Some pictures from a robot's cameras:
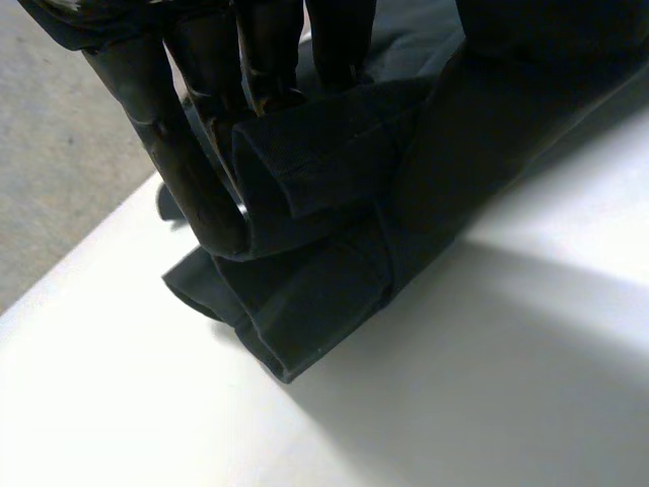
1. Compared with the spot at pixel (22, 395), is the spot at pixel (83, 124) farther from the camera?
yes
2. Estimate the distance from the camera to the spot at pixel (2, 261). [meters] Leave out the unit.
0.520
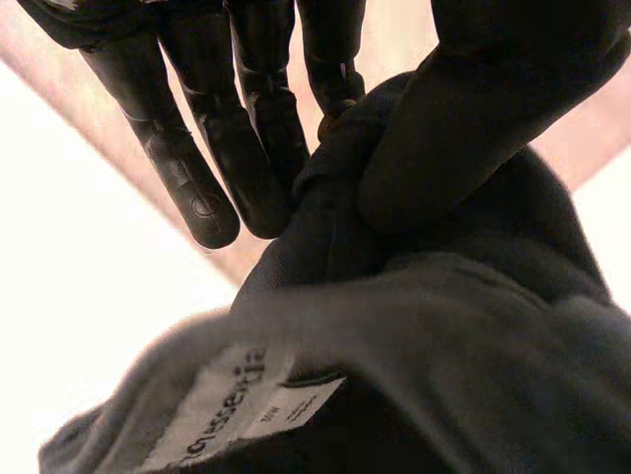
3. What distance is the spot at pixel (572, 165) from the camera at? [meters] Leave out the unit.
0.582
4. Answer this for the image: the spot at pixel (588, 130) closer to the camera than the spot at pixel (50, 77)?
yes
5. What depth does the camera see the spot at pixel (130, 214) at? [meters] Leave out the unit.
0.654
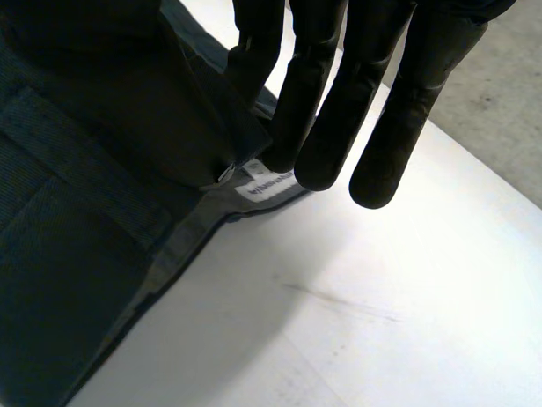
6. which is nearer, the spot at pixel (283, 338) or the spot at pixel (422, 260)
spot at pixel (283, 338)
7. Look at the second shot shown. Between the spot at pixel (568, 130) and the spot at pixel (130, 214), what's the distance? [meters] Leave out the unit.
0.706
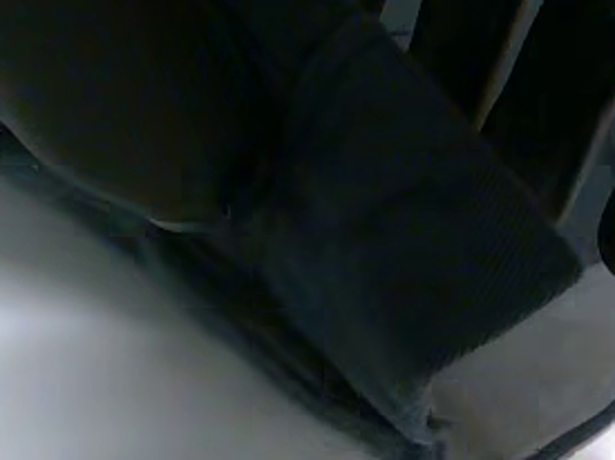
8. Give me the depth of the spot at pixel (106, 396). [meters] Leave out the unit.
0.166
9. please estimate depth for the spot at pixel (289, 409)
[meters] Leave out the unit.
0.179
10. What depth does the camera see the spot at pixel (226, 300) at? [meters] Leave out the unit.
0.188
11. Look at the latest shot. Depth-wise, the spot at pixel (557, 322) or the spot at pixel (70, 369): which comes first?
spot at pixel (70, 369)
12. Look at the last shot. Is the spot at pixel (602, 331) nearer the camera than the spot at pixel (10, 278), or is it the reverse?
spot at pixel (10, 278)
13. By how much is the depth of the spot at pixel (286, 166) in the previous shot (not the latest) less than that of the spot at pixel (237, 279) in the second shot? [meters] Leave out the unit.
0.549
